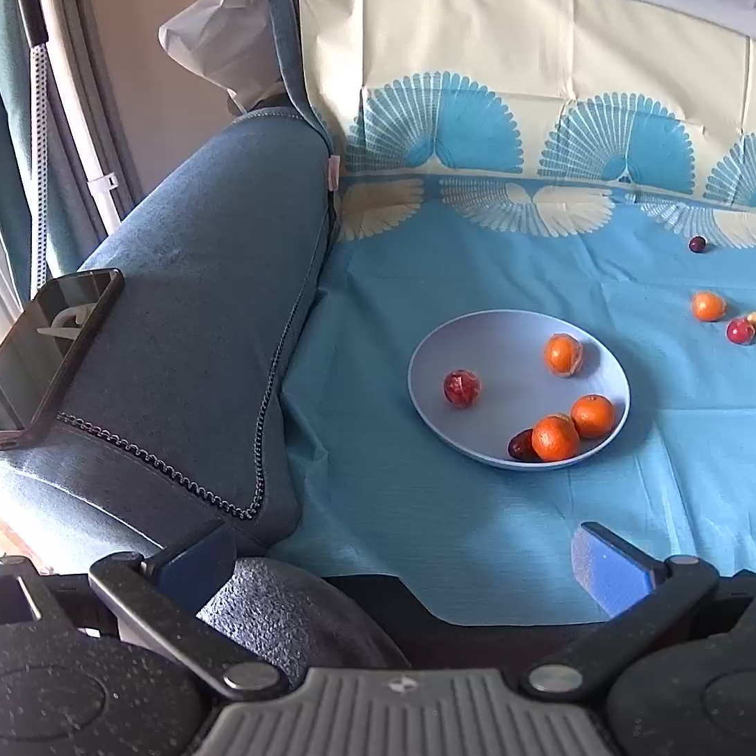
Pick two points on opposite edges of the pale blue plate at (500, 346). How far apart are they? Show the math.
Actual span ≈ 19.8 cm
Opposite edges: (409, 390), (629, 390)
Span in pixels = 629 - 409 = 220 px
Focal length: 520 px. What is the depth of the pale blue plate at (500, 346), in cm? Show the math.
Depth = focal length * actual span / span in pixels = 520 * 19.8 / 220 = 46.8 cm
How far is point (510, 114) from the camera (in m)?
0.675
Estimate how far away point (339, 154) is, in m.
0.712
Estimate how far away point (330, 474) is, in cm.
40.3
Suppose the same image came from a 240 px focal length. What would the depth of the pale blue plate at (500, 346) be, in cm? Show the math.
Depth = focal length * actual span / span in pixels = 240 * 19.8 / 220 = 21.6 cm
